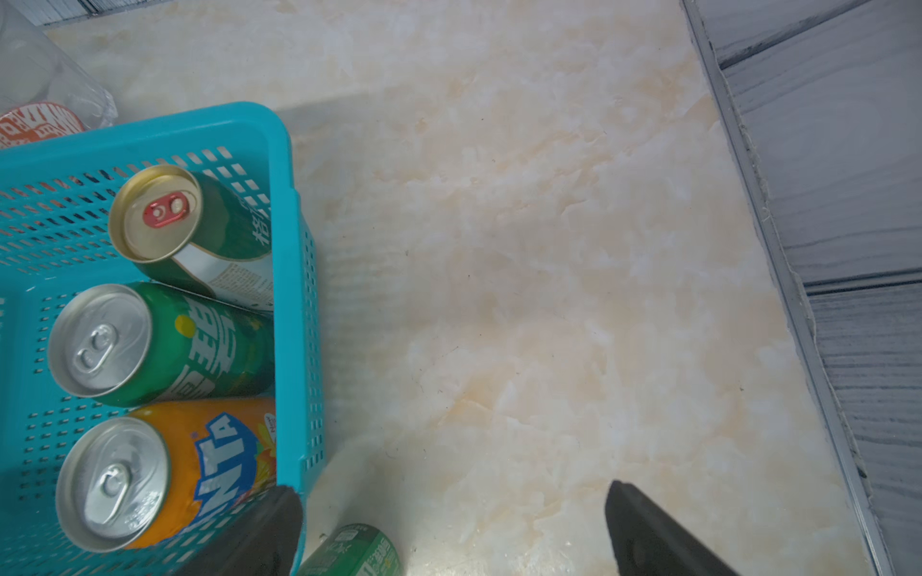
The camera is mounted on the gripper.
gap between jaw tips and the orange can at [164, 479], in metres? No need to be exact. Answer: About 0.15 metres.
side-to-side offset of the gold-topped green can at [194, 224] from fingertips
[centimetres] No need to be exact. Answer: 14 centimetres to the left.
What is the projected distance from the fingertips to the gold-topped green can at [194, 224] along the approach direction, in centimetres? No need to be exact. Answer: About 11 centimetres.
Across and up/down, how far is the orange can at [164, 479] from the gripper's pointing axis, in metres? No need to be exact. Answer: 0.13 metres to the left and 0.05 metres down.
